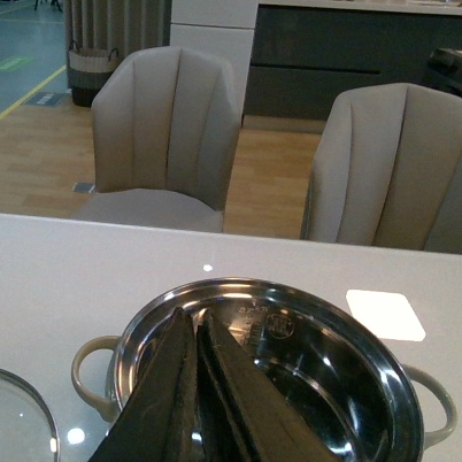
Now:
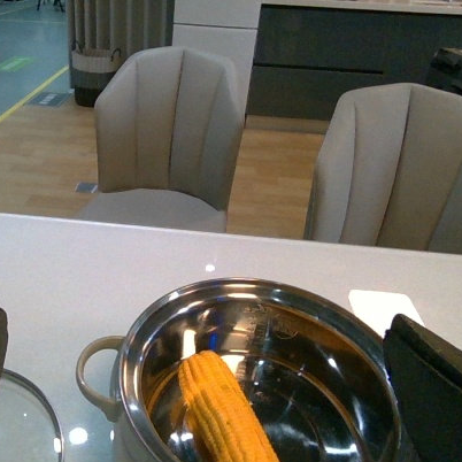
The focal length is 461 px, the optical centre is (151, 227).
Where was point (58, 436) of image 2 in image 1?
[53, 436]
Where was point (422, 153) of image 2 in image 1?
[418, 153]
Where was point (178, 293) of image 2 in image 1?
[174, 293]
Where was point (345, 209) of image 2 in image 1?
[341, 209]
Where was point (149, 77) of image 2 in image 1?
[146, 77]
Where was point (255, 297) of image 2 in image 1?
[251, 296]
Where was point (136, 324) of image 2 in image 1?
[131, 324]
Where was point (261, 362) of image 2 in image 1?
[256, 362]
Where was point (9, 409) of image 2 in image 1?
[6, 410]
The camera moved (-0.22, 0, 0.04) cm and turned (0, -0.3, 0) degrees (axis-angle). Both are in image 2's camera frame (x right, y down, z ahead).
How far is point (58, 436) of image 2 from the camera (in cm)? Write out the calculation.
Match in image 1: (53, 436)
Lens distortion: small
With the camera's turn undone = (53, 436) rotated by (0, 0.3, 0) degrees = (56, 436)
Shift in x = 56 - 58 = -2 px, too small to triangulate
Estimated depth: about 45.5 cm
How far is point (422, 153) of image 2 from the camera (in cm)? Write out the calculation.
Match in image 1: (418, 153)
Lens distortion: small
With the camera's turn undone = (418, 153) rotated by (0, 0.3, 0) degrees = (421, 153)
Shift in x = 421 - 422 = -1 px, too small to triangulate
Estimated depth: about 109.3 cm
